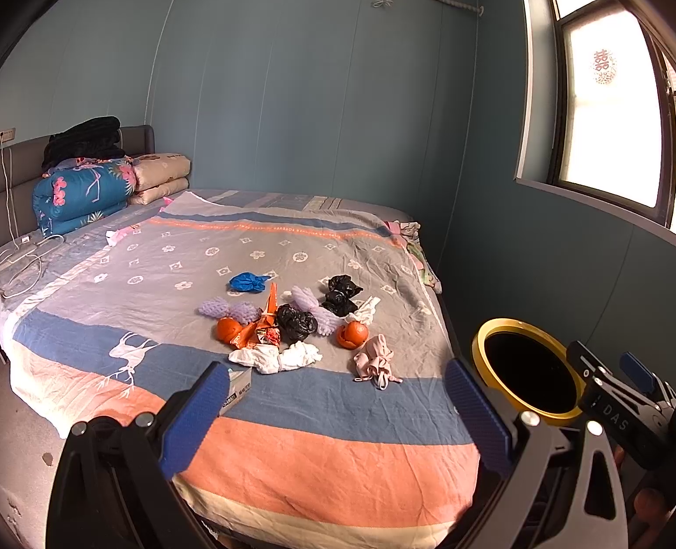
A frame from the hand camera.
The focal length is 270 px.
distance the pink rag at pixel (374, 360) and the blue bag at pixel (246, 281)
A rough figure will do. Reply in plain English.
Straight-line distance, the pink rag at pixel (374, 360) to the blue bag at pixel (246, 281): 365 mm.
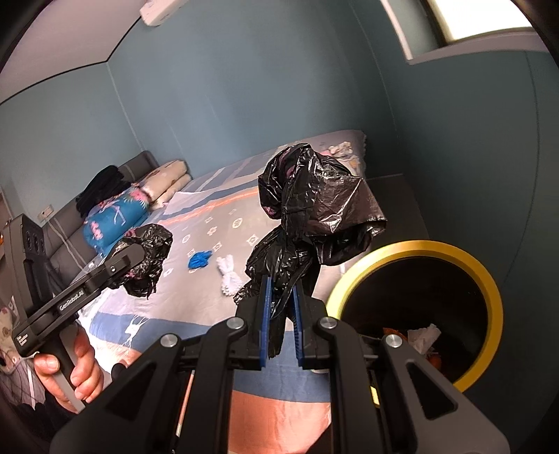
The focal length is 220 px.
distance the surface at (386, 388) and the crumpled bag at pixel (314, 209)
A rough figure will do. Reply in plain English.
Straight-line distance, the surface at (386, 388) to the crumpled bag at pixel (314, 209): 90 mm.
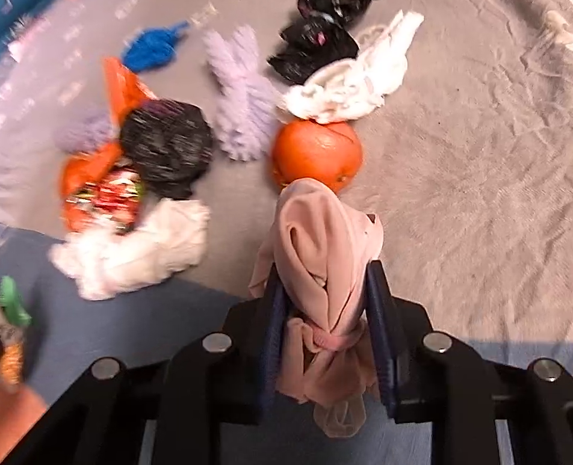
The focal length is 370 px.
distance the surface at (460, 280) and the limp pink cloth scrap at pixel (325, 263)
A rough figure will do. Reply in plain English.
Straight-line distance, the surface at (460, 280) to the limp pink cloth scrap at pixel (325, 263): 91 mm.
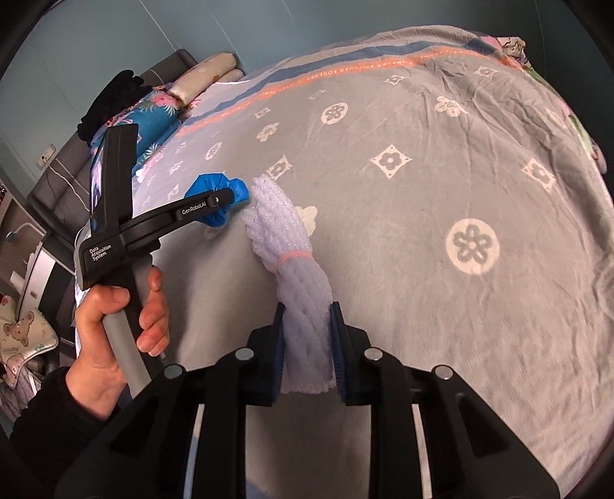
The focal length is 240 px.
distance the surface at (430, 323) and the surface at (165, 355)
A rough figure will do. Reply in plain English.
Straight-line distance, the surface at (430, 323) to the surface at (165, 355): 258 mm.
